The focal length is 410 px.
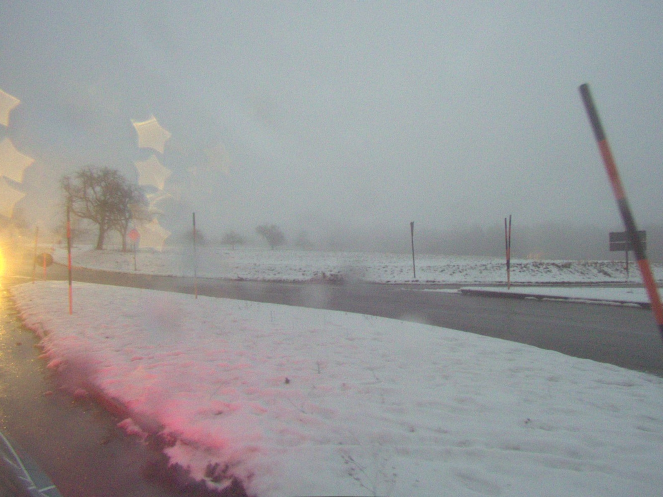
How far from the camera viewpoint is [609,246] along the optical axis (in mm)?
28853

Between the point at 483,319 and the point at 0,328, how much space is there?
9587 millimetres

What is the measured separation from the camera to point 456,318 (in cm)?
861

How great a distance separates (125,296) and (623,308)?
13281 mm

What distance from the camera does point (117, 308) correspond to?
936 cm

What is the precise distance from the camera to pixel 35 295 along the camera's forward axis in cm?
1319

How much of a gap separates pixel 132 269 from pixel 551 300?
29.3m

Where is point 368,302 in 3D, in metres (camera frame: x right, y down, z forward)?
(1.01, 1.42, 11.13)

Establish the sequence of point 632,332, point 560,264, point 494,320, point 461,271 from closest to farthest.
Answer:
point 632,332, point 494,320, point 461,271, point 560,264

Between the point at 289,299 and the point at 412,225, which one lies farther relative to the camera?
the point at 412,225

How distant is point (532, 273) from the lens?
24.0 metres

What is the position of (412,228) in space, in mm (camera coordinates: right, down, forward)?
(4145, -971, 21067)

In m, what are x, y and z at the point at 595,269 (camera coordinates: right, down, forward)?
(18.99, 1.43, 29.26)

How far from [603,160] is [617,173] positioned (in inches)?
4.6

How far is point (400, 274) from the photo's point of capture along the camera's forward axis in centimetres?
2255

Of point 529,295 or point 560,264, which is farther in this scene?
point 560,264

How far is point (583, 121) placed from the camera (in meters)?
2.16

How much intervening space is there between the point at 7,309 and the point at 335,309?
8746mm

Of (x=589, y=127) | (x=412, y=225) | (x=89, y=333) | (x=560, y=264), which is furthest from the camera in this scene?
(x=560, y=264)

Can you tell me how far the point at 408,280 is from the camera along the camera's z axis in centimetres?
1973

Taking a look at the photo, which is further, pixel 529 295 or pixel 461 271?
pixel 461 271

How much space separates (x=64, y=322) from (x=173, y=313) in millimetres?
2040

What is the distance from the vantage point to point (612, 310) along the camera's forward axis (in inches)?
410
